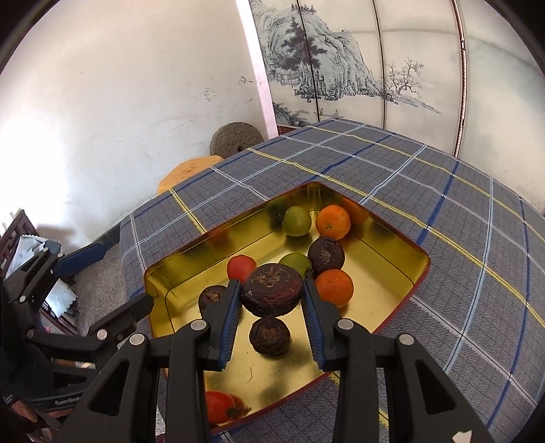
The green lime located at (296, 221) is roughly 3.3 centimetres across.
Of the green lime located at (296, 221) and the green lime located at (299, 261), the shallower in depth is the green lime located at (299, 261).
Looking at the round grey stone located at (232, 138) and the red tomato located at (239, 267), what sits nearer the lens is the red tomato.
